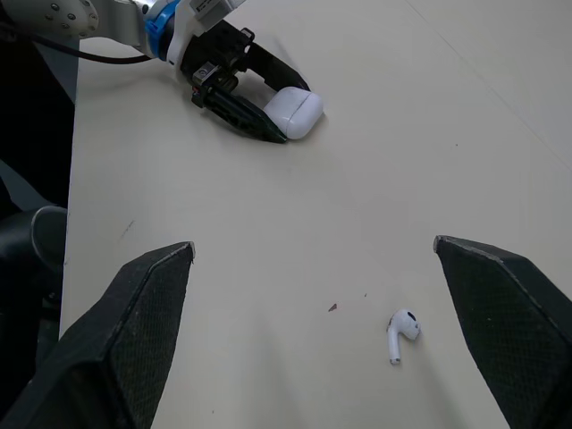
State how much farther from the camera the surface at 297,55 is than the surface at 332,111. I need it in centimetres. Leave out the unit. 4.7
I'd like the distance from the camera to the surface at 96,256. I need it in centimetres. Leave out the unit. 24.0
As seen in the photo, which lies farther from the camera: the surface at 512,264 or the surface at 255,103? surface at 255,103
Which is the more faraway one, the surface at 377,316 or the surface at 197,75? surface at 197,75
